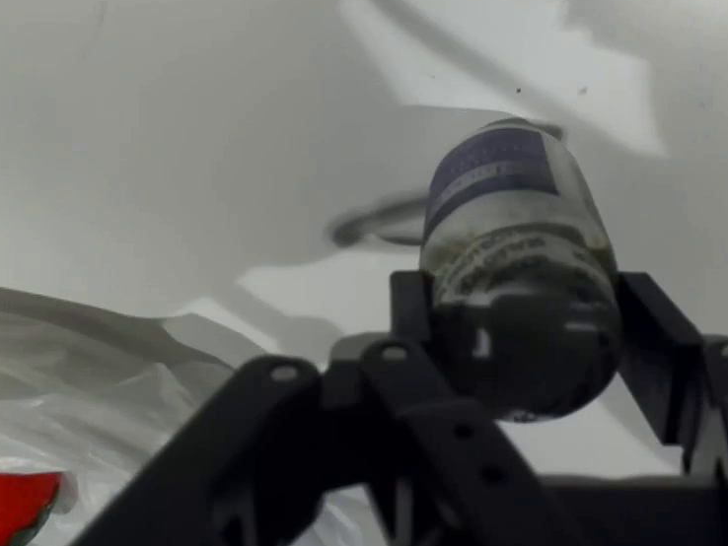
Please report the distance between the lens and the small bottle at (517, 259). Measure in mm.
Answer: 143 millimeters
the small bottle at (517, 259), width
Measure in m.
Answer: 0.039 meters
